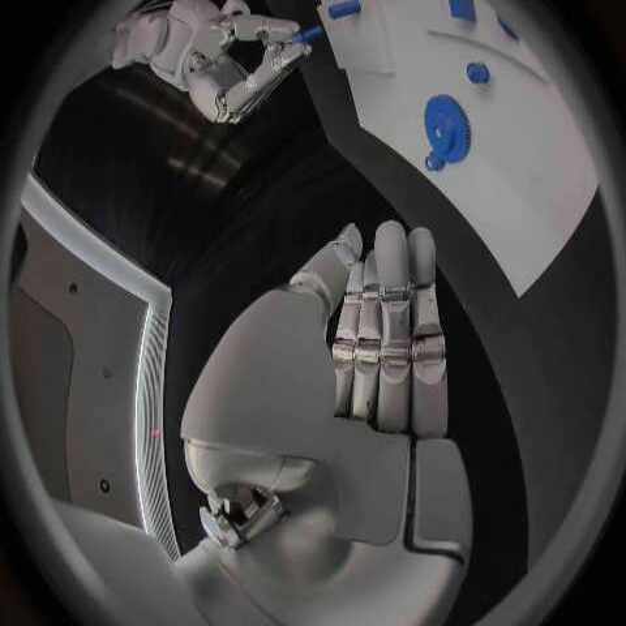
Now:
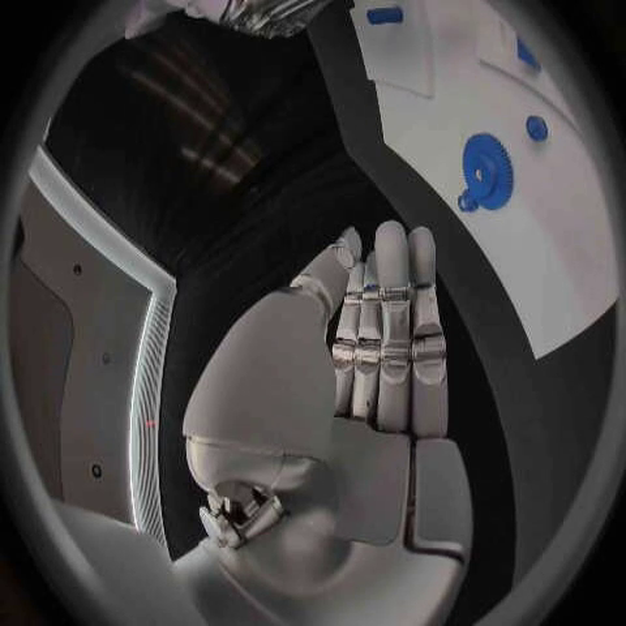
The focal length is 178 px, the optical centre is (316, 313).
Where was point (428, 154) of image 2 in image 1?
[396, 127]
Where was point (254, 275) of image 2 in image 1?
[248, 274]
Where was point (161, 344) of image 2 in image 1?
[160, 355]
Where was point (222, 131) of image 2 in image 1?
[206, 137]
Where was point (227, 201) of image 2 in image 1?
[216, 205]
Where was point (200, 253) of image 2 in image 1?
[193, 260]
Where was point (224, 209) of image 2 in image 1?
[214, 213]
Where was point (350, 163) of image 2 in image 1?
[333, 154]
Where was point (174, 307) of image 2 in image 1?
[170, 316]
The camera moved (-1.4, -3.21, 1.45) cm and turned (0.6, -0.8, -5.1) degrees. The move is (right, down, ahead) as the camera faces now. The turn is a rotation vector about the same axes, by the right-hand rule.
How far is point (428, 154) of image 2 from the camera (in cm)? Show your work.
Match in image 1: (396, 127)
Lens distortion: too large to triangulate
Depth by eye ≈ 18.3 cm
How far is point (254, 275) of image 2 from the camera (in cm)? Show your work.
Match in image 1: (248, 274)
Lens distortion: small
Corrected for the turn = (248, 274) rotated by (-0.6, 0.8, 5.1) degrees = (255, 270)
Parallax in y = 270 − 275 = -5 px, too small to triangulate
Depth by eye ≈ 96.8 cm
